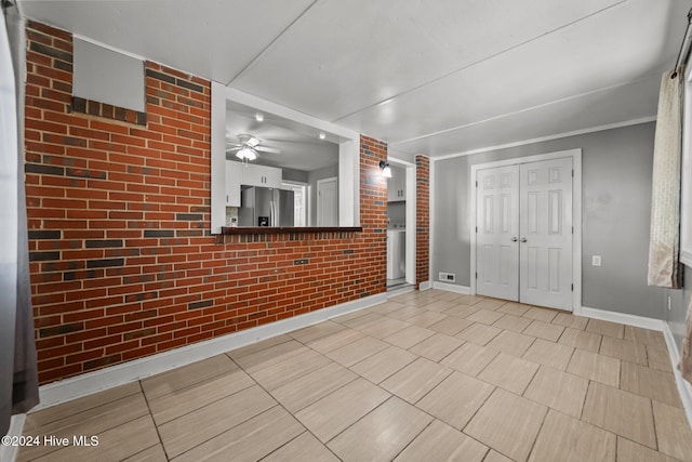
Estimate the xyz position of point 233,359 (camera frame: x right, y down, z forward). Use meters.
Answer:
(-0.94, 1.06, 2.32)

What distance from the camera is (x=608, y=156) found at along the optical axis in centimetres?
329

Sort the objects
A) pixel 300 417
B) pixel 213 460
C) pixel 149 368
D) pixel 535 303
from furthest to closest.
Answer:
pixel 535 303, pixel 149 368, pixel 300 417, pixel 213 460

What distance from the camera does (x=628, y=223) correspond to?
10.4 feet

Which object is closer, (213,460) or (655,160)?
(213,460)

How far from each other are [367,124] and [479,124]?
4.35 ft

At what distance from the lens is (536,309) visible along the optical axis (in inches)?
145

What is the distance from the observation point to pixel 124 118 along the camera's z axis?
6.47 feet

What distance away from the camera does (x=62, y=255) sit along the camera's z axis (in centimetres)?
175

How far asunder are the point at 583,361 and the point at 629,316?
5.01ft

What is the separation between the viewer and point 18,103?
145 centimetres

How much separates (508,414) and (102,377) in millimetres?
2598

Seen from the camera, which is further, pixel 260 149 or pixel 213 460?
pixel 260 149

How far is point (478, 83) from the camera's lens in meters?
2.37

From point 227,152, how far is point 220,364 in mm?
3813

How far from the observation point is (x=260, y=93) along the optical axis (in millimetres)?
2588

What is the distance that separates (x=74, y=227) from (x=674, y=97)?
4.16 m

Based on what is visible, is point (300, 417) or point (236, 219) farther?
point (236, 219)

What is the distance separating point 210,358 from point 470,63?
3099mm

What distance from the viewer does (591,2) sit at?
59.3 inches

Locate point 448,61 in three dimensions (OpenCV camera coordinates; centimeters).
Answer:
(75, -125, 205)

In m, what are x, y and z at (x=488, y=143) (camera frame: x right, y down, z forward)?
(2.05, -1.27, 4.04)

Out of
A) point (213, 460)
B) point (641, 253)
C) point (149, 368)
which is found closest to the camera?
point (213, 460)
